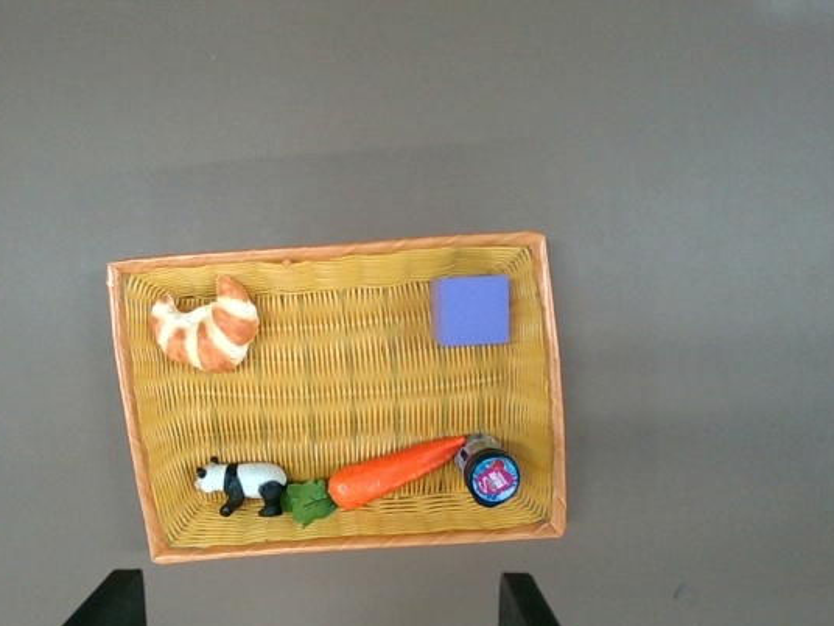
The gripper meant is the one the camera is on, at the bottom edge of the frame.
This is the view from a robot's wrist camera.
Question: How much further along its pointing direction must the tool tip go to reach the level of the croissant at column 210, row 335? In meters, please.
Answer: The croissant at column 210, row 335 is 0.399 m ahead.

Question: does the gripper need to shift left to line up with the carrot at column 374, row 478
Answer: Nope

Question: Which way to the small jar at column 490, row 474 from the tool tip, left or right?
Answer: Right, I think.

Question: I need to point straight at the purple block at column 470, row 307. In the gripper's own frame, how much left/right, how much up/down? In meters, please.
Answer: Move the gripper 0.108 m to the right and 0.094 m up.

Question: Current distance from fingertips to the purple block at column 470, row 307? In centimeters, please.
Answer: The purple block at column 470, row 307 is 40.9 cm away.

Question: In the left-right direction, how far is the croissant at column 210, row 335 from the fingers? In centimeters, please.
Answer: Around 12.8 cm to the left.

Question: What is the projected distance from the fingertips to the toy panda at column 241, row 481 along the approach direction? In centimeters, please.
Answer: 42.3 cm.

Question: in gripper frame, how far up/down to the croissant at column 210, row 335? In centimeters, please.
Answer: The TCP, moving up or down in the gripper frame to center on the croissant at column 210, row 335, needs to go 6.9 cm up.

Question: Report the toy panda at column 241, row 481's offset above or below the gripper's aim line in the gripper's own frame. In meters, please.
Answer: The gripper's vertical error to the toy panda at column 241, row 481, expressed in its own frame, is 0.075 m down.

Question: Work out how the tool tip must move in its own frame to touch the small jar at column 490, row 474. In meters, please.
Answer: In gripper coordinates, the offset from the fingertips to the small jar at column 490, row 474 is 0.126 m to the right, 0.053 m down and 0.366 m forward.

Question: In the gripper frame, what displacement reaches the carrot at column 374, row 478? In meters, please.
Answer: The fingertips will meet the carrot at column 374, row 478 after a gripper-frame move of 0.024 m to the right, 0.071 m down and 0.421 m forward.

